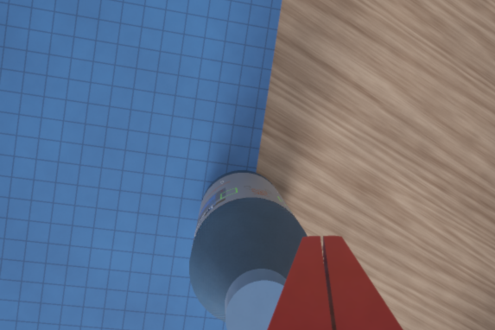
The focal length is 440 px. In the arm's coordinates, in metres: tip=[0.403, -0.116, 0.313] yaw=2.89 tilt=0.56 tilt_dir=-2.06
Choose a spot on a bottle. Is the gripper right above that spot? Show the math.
Bottle: pixel (244, 251)
Going straight down, the gripper lands at: (258, 157)
Gap right in the picture ~ -0.020 m
Gap up in the picture ~ -0.025 m
Picture right, in the arm's axes = (cos(yaw), sin(yaw)) = (cos(2.89), sin(2.89)) = (-0.969, 0.249)
Picture up, in the arm's axes = (-sin(yaw), cos(yaw)) = (-0.249, -0.969)
Move = gap right * picture right + gap up * picture up = -0.020 * (-0.969, 0.249) + (-0.025) * (-0.249, -0.969) = (0.026, 0.019) m
Goal = tip + move = (0.403, -0.116) + (0.026, 0.019) = (0.429, -0.097) m
Length of the move = sqrt(0.026**2 + 0.019**2) = 0.032 m
Lined up (within 0.02 m)? 0.032 >= 0.02, so no
